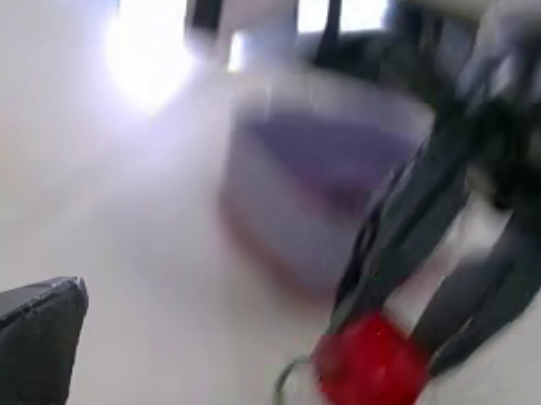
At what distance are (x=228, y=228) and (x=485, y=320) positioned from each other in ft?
1.114

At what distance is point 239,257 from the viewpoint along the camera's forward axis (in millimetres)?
480

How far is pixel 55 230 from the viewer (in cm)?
46.3

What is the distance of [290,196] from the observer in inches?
16.02

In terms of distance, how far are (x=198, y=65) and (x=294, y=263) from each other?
402mm

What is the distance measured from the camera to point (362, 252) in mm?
187

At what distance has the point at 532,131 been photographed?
190 millimetres

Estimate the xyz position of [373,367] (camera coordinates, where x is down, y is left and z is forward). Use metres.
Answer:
(0.039, -0.024, 0.166)

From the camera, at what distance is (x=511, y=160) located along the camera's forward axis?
7.69 inches

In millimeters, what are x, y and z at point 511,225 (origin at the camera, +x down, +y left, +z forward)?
(6, -67, 197)

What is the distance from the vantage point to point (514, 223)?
0.193 m

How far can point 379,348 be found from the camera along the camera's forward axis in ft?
0.549

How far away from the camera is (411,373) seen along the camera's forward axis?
0.169 m

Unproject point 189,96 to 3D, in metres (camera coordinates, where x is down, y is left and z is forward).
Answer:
(-0.102, 0.079, 0.696)
